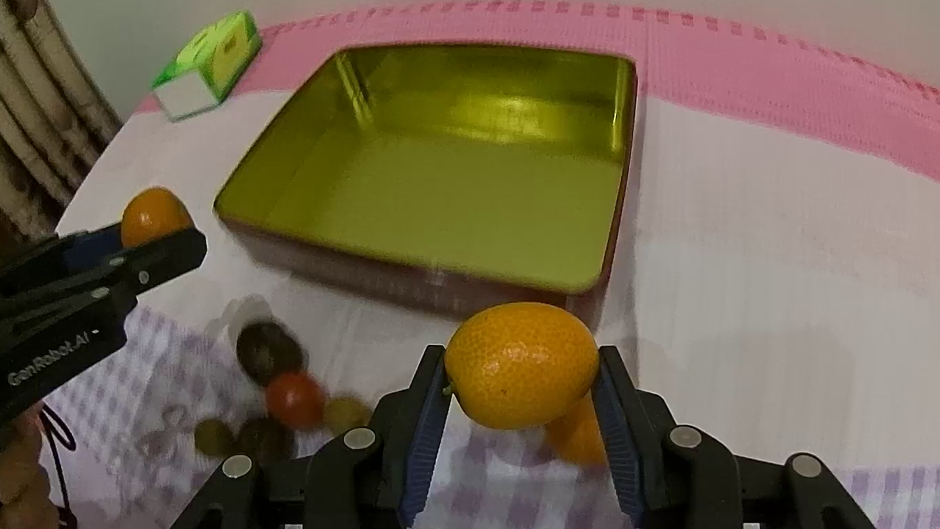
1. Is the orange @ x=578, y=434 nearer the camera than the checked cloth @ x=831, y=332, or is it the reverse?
orange
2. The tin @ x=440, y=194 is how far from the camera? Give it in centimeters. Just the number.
25.4
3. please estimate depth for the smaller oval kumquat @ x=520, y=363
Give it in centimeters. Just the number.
9.7
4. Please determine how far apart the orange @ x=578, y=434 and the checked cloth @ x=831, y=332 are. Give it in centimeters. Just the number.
14.7
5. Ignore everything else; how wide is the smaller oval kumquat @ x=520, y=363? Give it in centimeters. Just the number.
3.8
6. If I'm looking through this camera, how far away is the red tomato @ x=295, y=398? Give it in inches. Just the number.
6.4
